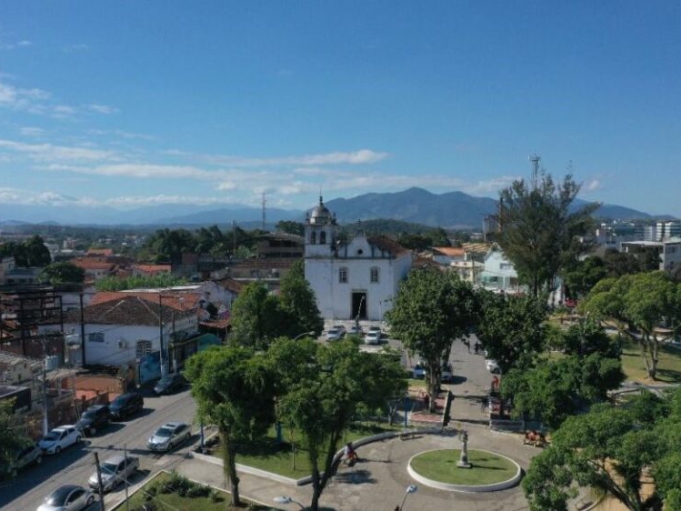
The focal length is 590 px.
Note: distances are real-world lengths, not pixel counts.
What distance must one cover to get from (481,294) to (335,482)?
13.2m

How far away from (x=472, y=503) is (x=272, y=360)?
8018 mm

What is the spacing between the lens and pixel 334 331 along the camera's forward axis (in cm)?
4612

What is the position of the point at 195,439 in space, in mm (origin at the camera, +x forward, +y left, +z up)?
(24725, 6098, -7770)

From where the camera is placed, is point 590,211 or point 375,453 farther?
point 590,211

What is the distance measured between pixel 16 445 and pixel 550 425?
17636 millimetres

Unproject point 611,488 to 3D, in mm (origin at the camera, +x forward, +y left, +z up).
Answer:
(12897, -5945, -5119)

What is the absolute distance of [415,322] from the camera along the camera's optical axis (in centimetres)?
2775

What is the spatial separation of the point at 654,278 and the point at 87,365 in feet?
113

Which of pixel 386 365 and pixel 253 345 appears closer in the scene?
pixel 386 365

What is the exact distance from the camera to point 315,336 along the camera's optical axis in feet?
118

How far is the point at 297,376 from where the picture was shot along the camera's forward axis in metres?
17.5

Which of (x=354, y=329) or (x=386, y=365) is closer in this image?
(x=386, y=365)

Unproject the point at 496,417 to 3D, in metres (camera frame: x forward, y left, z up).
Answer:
(26.64, -7.09, -7.36)

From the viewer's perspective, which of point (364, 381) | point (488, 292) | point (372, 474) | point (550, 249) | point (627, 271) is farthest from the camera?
point (627, 271)

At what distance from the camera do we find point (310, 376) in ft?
57.5

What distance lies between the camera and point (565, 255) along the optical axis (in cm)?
4785

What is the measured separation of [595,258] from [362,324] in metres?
24.9

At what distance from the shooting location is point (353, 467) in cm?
2158

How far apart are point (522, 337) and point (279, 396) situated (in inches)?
516

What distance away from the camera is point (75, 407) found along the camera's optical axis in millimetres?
26297

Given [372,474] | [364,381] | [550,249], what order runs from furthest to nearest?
[550,249] → [372,474] → [364,381]

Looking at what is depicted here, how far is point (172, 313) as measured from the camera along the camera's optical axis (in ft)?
121
